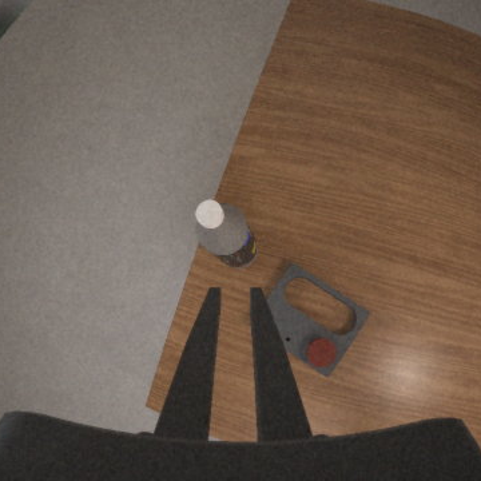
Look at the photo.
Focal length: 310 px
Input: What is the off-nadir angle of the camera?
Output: 17°
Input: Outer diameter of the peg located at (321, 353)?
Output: 4.4 centimeters
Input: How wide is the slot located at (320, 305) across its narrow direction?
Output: 5.0 centimeters
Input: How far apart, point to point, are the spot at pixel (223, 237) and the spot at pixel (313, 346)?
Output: 21.6 centimeters
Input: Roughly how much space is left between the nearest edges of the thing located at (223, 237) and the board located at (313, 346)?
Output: 5.6 centimeters
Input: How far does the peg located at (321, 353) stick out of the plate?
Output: 1.6 centimeters
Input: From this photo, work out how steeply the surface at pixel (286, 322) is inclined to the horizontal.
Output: 0°
